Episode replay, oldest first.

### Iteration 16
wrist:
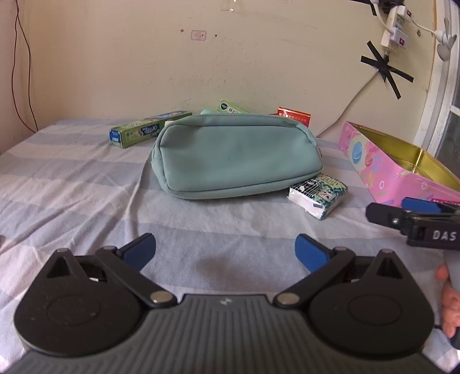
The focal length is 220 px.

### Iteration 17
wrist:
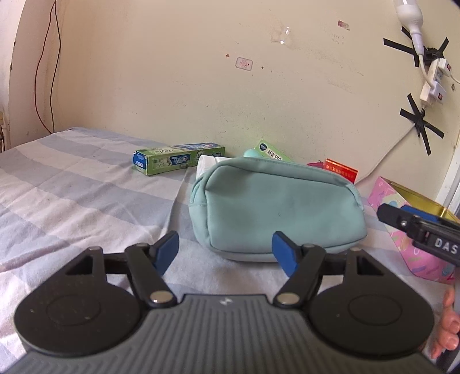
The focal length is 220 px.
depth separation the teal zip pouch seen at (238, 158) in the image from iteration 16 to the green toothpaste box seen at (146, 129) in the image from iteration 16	121 millimetres

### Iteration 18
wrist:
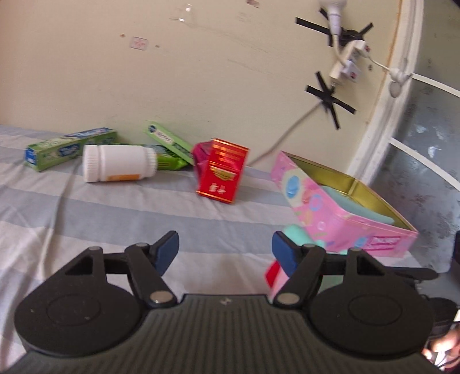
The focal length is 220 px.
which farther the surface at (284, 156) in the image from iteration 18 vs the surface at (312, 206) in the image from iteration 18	the surface at (284, 156) in the image from iteration 18
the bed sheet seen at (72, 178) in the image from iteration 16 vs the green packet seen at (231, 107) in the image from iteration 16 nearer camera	the bed sheet

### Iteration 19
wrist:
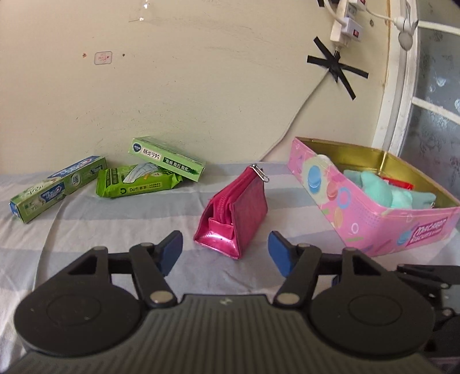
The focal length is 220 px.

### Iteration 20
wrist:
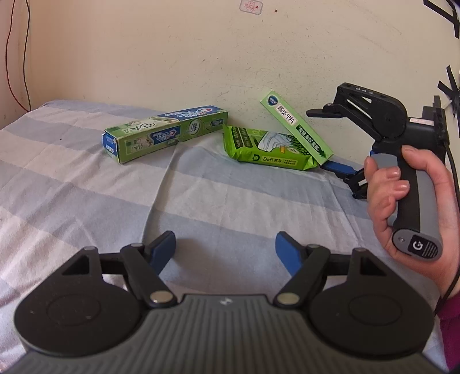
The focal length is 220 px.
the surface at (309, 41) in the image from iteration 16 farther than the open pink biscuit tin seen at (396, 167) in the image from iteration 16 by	155 millimetres
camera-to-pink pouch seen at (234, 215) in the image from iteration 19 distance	188 millimetres
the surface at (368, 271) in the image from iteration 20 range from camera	73 millimetres
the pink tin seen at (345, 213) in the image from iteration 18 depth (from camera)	273 millimetres
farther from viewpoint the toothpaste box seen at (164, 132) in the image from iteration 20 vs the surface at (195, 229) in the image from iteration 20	the toothpaste box seen at (164, 132) in the image from iteration 20
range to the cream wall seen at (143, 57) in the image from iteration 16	413 millimetres
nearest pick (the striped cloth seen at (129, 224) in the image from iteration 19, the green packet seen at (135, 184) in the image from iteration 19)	the striped cloth
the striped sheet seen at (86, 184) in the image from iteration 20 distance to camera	185 millimetres
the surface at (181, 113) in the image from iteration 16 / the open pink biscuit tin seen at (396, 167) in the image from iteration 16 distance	436 millimetres
